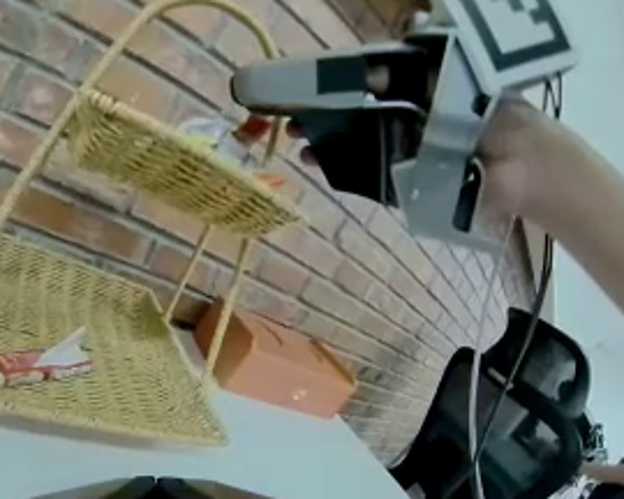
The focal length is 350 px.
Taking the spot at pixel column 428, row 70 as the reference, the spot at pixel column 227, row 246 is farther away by 31.5 cm.
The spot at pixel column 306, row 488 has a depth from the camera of 34.6 cm.
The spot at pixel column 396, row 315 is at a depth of 94.4 cm.
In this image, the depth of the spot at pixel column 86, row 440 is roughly 19.6 cm.
